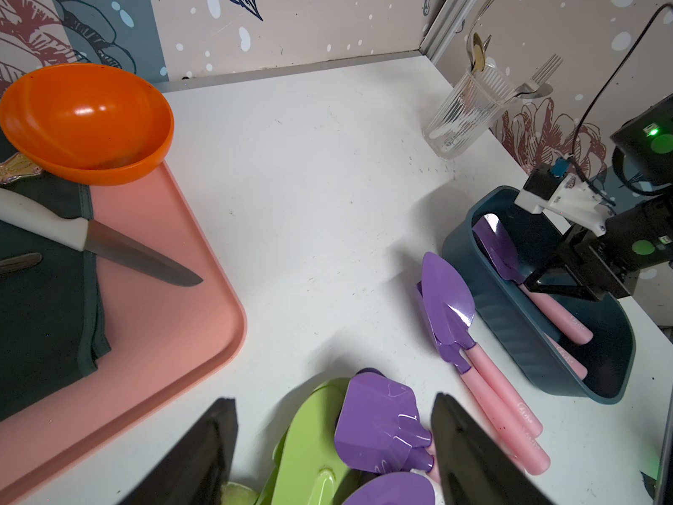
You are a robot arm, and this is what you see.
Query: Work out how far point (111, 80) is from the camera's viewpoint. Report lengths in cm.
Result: 25.2 centimeters
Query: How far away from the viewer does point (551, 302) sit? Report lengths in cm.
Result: 36.9 centimeters
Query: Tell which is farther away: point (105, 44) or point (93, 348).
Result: Point (105, 44)
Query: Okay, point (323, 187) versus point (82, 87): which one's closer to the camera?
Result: Point (82, 87)
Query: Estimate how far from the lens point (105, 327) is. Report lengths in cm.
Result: 22.2 centimeters
